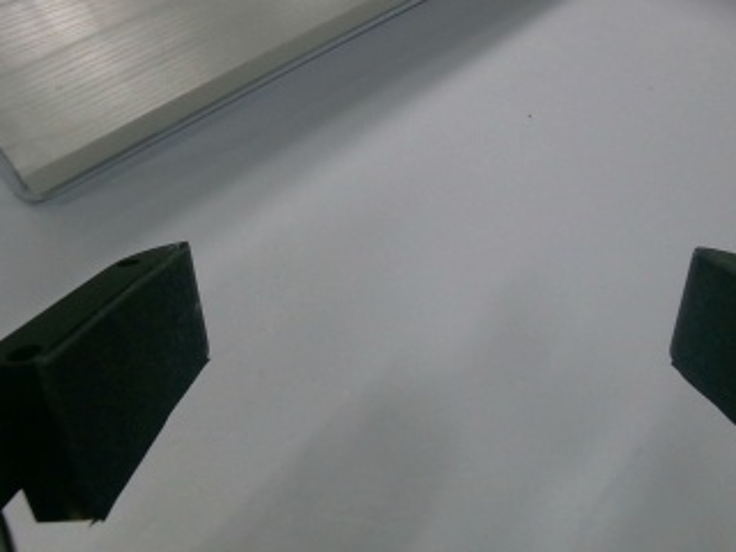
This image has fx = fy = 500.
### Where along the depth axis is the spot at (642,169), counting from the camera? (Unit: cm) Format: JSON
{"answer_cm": 19.1}

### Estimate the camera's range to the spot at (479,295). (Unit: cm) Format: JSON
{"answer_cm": 16.5}

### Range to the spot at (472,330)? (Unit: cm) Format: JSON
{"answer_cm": 15.9}

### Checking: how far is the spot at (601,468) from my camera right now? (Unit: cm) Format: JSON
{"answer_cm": 13.3}

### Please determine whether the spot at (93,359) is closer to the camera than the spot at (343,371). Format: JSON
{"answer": true}

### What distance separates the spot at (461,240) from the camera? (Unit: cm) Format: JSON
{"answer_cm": 17.8}

